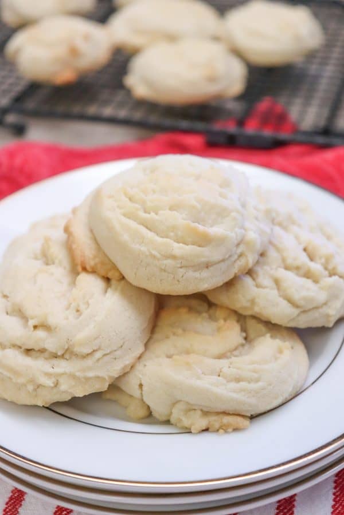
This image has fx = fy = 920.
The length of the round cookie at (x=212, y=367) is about 8 cm.
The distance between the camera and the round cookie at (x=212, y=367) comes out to 35 cm.
